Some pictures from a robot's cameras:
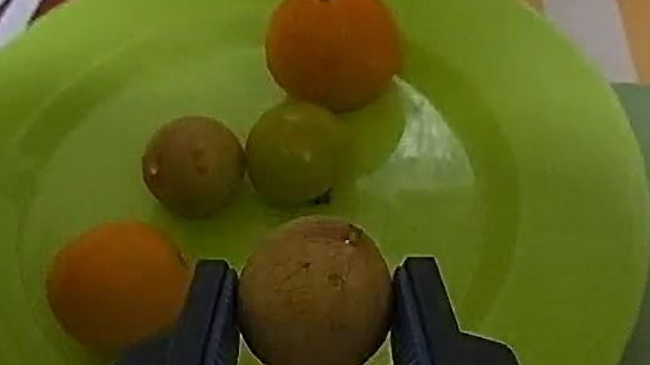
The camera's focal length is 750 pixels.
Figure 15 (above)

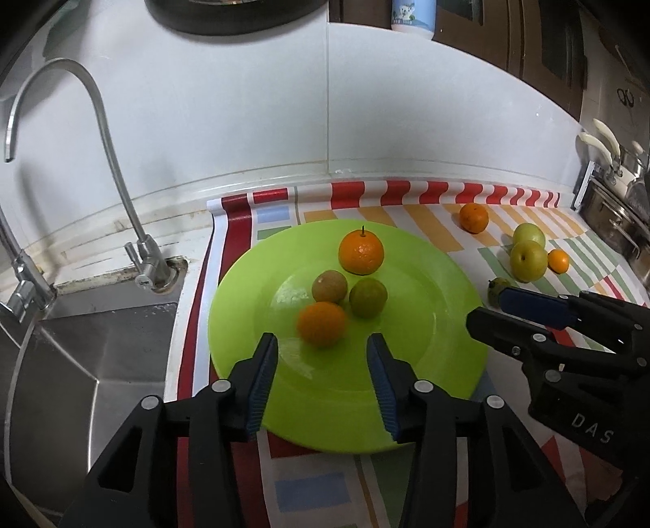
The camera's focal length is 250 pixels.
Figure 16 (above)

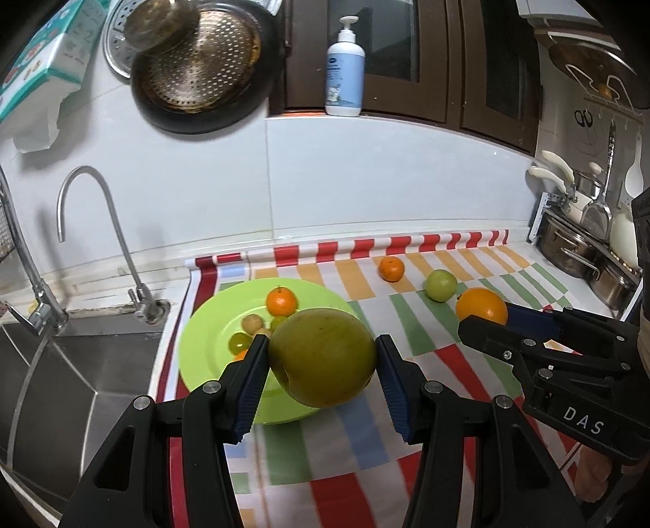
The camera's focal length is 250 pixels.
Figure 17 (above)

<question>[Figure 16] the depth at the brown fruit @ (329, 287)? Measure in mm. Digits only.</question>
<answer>187</answer>
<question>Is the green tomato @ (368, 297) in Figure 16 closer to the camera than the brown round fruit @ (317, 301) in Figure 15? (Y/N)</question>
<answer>N</answer>
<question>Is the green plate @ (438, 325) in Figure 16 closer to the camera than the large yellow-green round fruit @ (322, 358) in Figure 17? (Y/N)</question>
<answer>N</answer>
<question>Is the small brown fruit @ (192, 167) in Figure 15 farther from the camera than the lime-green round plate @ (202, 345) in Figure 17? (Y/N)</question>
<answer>N</answer>
